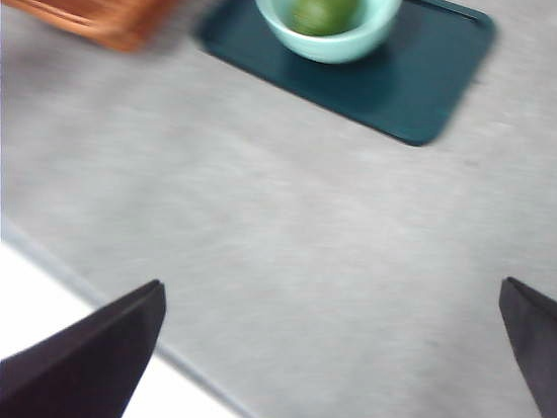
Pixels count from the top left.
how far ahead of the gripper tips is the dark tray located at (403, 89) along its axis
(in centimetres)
31.4

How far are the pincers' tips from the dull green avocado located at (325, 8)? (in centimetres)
32.6

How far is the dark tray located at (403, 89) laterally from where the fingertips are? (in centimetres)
6.5 right

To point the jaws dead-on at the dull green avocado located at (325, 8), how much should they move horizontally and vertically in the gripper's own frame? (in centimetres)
0.6 left, 7.0 up

